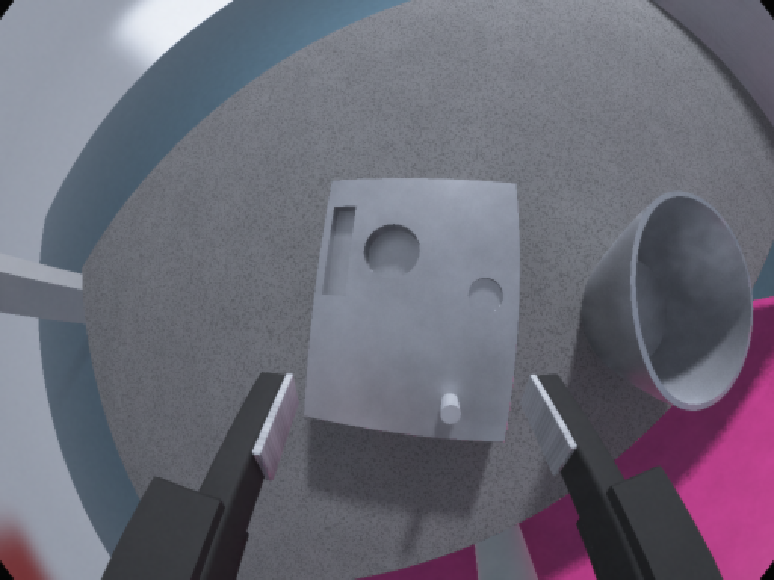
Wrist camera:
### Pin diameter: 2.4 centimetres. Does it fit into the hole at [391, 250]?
Yep.

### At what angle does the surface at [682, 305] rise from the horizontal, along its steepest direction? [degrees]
76°.

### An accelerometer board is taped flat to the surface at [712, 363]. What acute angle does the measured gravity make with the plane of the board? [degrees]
8°.

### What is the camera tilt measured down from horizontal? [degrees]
76°.

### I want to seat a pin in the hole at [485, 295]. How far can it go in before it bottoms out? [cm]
0.3 centimetres.

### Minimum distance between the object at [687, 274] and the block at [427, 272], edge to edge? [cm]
5.3 centimetres.

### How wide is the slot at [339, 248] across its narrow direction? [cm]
1.7 centimetres.

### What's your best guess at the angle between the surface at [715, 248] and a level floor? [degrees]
83°.

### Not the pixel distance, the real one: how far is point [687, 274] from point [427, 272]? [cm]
21.7 centimetres.

